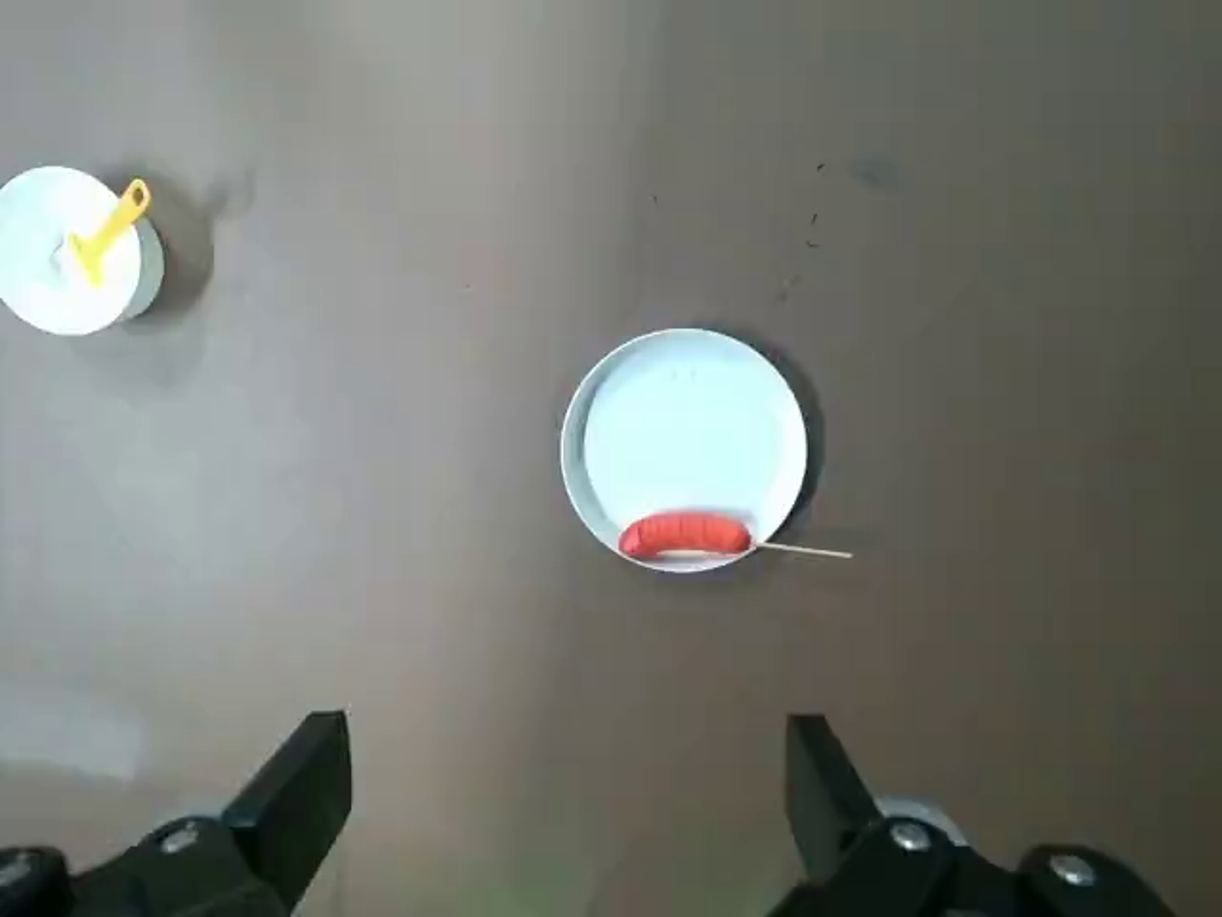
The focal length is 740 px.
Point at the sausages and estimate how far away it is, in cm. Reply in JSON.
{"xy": [688, 533], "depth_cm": 55.1}
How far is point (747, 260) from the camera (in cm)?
54.9
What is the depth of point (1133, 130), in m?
0.521
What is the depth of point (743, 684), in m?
0.595
